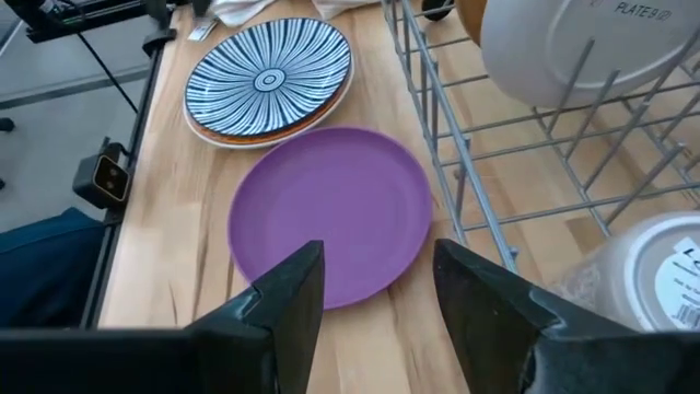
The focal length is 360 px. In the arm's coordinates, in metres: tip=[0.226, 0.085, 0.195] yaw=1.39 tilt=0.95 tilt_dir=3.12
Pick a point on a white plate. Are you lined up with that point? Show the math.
White plate: pixel (538, 32)
Going straight down, the gripper lands at: (421, 359)
Gap right in the picture ≈ 0.102 m
Gap up in the picture ≈ 0.174 m
Picture right, in the arm's axes = (cos(yaw), sin(yaw)) = (cos(1.39), sin(1.39)) = (0.180, 0.984)
Picture up, in the arm's axes = (-sin(yaw), cos(yaw)) = (-0.984, 0.180)
Move = gap right · picture right + gap up · picture up = 0.102 · (0.180, 0.984) + 0.174 · (-0.984, 0.180) = (-0.153, 0.132) m
Goal = tip + move = (0.226, 0.085) + (-0.153, 0.132) = (0.073, 0.217) m
Length of the move = √((-0.153)² + 0.132²) = 0.202 m
Lined up (within 0.02 m)? 0.202 ≥ 0.02, so no
